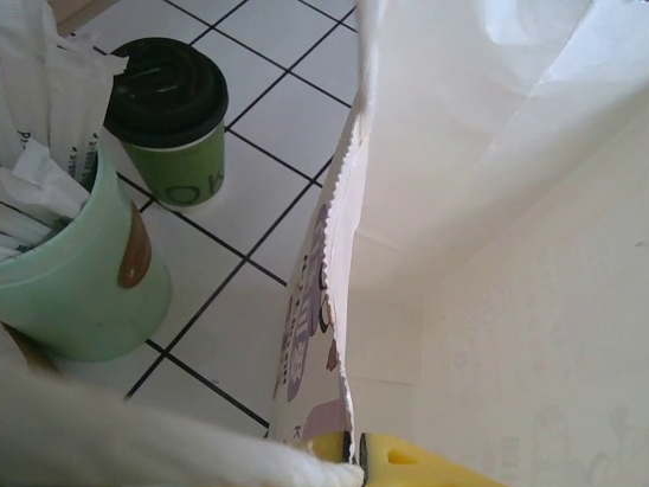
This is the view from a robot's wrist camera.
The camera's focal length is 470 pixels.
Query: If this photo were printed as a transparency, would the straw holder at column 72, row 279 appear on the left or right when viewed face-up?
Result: left
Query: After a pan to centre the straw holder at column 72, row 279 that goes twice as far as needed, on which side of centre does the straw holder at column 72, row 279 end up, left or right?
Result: right
